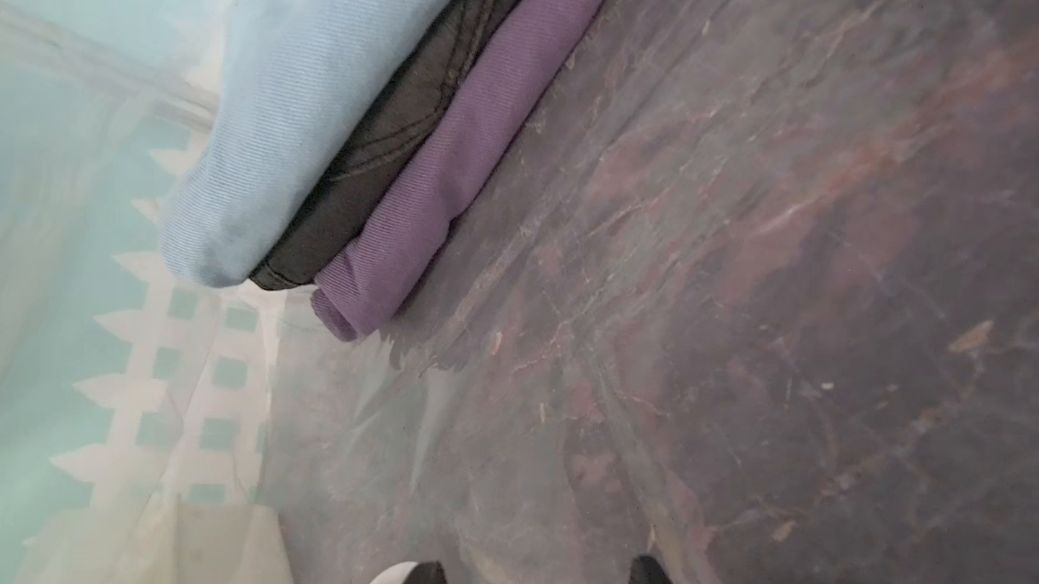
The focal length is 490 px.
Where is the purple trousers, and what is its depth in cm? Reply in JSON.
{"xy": [475, 130], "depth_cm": 20.3}
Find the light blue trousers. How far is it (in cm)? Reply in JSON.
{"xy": [304, 91], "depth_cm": 17.7}
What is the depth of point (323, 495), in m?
0.309
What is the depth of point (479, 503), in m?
0.182
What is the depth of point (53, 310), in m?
0.437
